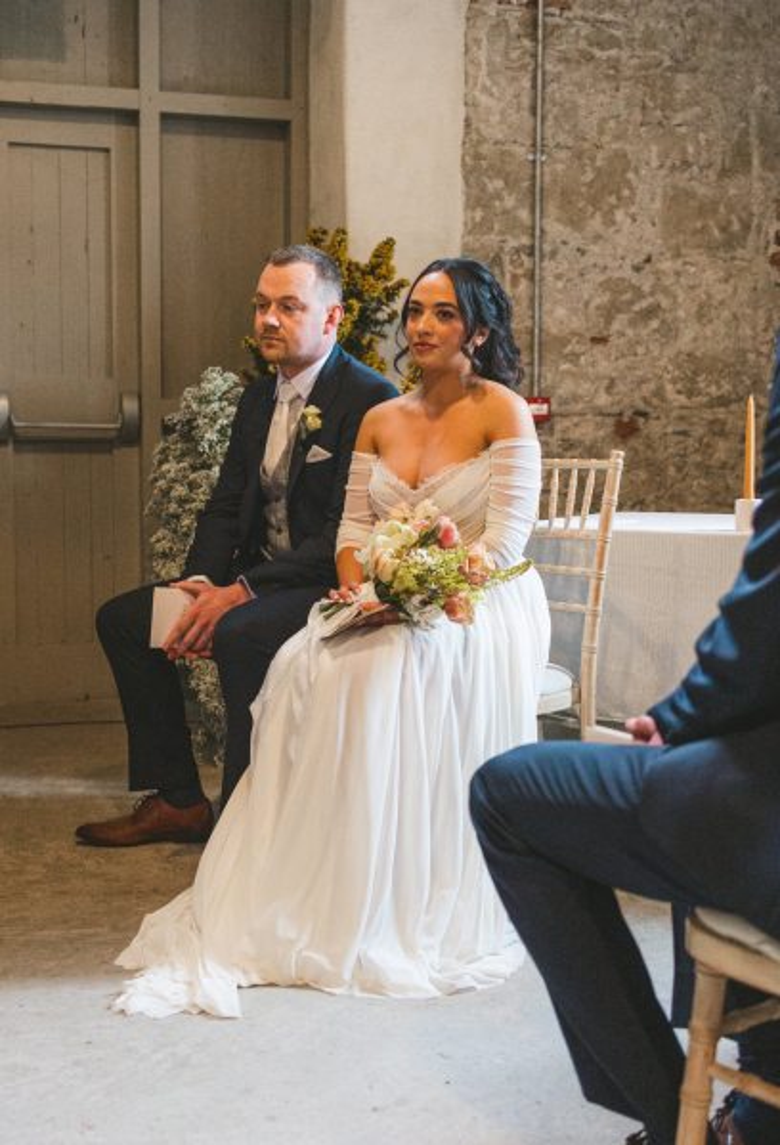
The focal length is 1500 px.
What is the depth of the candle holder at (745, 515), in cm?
385.7
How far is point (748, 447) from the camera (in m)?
3.730
